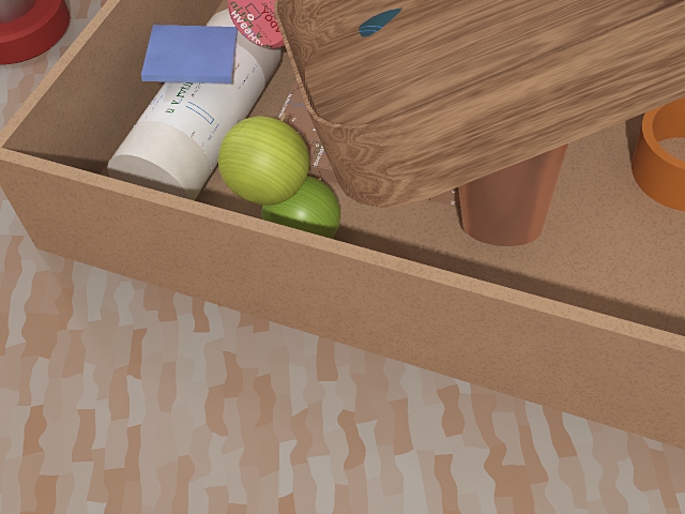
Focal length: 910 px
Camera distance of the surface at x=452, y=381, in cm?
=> 67.6
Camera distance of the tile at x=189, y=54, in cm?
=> 77.5
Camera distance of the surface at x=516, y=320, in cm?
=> 58.6
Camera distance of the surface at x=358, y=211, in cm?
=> 77.5
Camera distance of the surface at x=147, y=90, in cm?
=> 86.1
